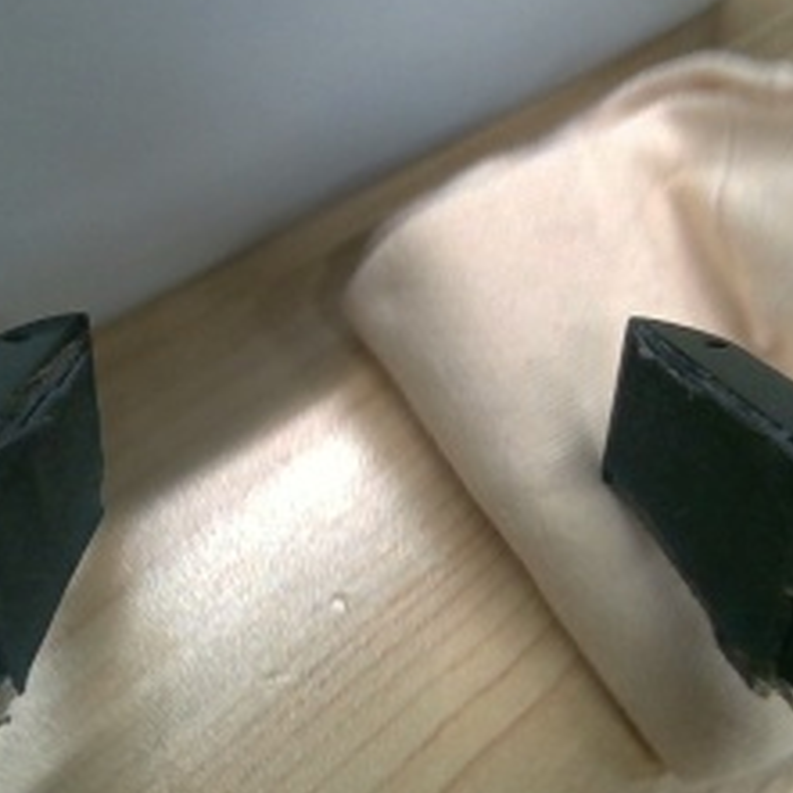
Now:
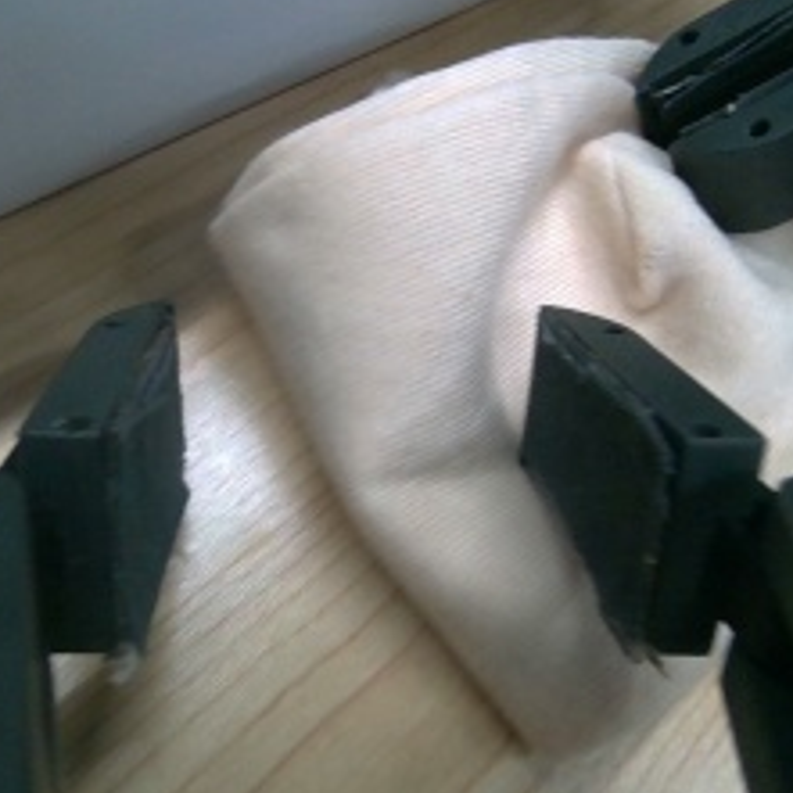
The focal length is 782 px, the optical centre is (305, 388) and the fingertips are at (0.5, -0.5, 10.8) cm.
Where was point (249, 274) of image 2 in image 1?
[376, 336]
